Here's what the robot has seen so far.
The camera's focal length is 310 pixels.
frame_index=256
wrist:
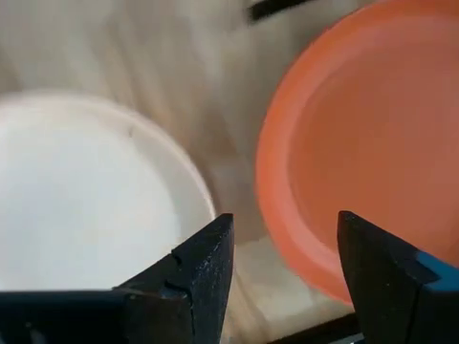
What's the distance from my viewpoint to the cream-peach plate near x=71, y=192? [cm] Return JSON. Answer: {"value_cm": 22.3}
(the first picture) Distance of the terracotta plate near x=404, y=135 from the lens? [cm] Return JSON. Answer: {"value_cm": 19.6}
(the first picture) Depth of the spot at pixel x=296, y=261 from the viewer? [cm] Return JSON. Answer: {"value_cm": 19.8}
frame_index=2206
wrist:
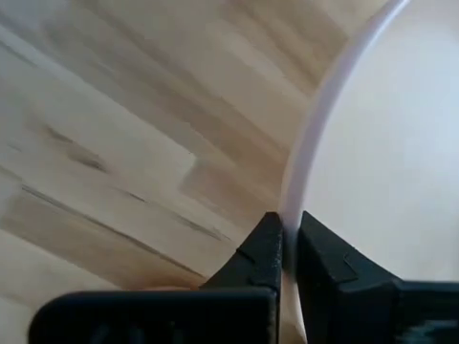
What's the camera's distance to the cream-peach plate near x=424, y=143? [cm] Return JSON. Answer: {"value_cm": 15.0}
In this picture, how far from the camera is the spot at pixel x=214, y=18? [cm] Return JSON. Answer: {"value_cm": 25.2}
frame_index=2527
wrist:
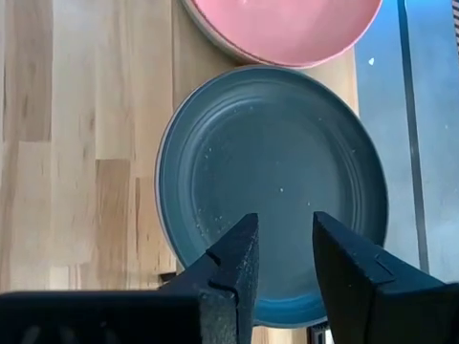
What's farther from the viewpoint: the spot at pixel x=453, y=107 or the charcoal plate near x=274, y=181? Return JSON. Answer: {"value": "spot at pixel x=453, y=107"}
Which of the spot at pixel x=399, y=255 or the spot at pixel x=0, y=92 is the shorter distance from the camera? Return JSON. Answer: {"value": "spot at pixel x=0, y=92"}
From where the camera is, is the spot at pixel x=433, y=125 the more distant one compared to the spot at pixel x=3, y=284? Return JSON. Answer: {"value": true}
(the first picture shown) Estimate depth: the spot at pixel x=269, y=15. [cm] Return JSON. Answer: {"value_cm": 19.0}
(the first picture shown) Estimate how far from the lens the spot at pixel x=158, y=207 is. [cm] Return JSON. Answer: {"value_cm": 22.3}
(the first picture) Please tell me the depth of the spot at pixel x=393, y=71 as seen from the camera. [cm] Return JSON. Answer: {"value_cm": 18.7}
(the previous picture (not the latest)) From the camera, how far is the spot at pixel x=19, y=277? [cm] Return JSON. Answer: {"value_cm": 26.7}
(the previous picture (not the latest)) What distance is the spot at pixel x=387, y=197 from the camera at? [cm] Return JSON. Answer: {"value_cm": 14.7}
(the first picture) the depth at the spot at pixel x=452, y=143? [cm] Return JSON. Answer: {"value_cm": 19.6}
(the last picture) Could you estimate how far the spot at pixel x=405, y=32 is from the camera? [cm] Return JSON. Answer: {"value_cm": 180.1}
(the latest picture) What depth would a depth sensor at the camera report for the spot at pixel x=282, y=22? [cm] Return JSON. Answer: {"value_cm": 30.4}
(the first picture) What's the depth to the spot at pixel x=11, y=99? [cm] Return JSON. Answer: {"value_cm": 21.0}
